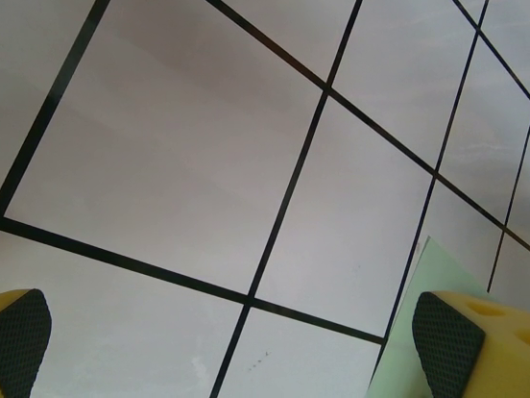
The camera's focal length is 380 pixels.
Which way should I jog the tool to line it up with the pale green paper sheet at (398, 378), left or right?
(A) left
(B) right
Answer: (B) right
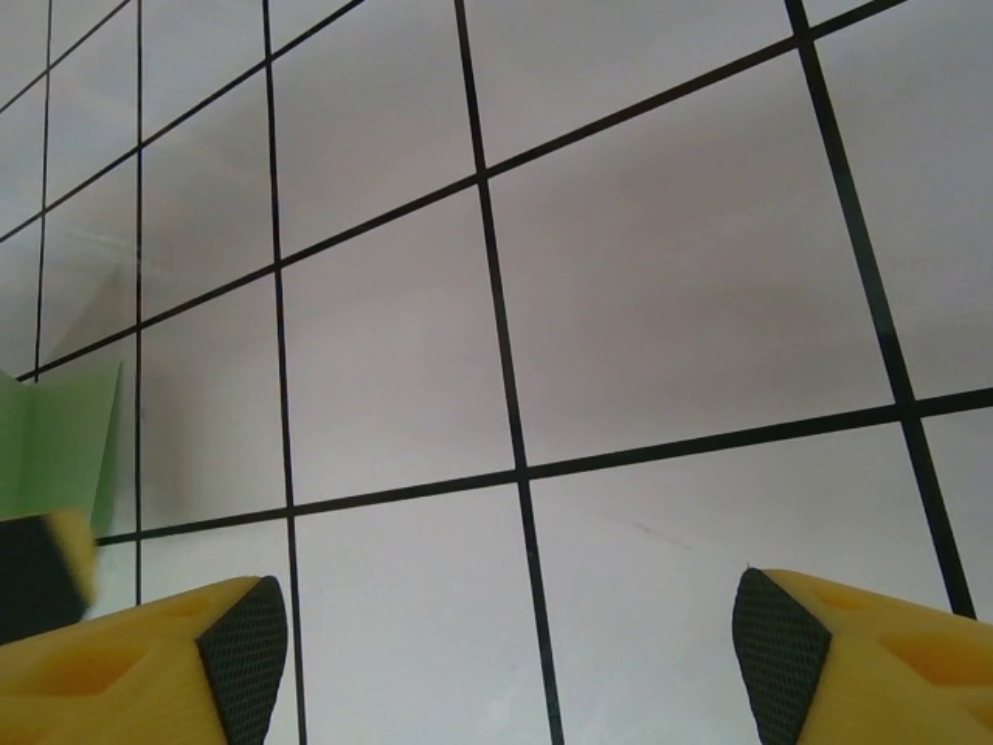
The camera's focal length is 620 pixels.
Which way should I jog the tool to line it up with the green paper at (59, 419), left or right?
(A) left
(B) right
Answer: (A) left
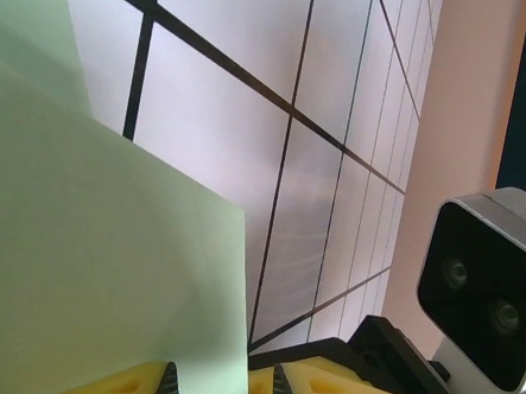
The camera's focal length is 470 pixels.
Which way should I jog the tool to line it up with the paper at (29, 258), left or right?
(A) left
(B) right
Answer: (A) left
